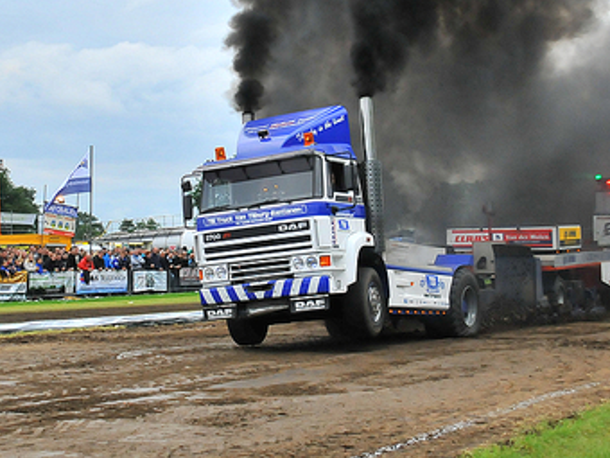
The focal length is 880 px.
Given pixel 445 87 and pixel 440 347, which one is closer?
pixel 440 347

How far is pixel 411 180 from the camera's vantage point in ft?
115

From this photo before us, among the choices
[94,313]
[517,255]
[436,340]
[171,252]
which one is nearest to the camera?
[436,340]

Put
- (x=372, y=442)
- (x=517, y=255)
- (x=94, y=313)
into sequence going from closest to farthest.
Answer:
1. (x=372, y=442)
2. (x=517, y=255)
3. (x=94, y=313)

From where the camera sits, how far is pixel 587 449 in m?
6.56

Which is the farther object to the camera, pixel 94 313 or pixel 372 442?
pixel 94 313

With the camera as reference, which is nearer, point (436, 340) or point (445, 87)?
point (436, 340)

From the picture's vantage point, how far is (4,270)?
2921 centimetres

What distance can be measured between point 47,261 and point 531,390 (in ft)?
81.0

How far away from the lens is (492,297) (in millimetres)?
17667

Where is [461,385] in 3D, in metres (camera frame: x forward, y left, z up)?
(10.07, -1.71, -1.71)

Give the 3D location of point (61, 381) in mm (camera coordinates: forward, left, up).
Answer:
(10510, 2920, -1835)

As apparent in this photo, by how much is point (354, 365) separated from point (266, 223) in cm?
258

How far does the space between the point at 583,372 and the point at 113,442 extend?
6145mm

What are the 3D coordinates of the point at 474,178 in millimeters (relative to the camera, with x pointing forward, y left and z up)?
(36584, -6819, 2066)

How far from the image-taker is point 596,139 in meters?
36.9

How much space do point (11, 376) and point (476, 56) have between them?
24630 millimetres

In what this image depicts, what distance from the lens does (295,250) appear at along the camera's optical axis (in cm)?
1310

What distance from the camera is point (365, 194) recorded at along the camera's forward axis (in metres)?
14.1

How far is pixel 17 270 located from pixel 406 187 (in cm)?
1504

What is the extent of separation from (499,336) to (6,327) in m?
10.3

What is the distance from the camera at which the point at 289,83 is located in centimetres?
3221

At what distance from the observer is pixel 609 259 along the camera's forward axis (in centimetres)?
2217
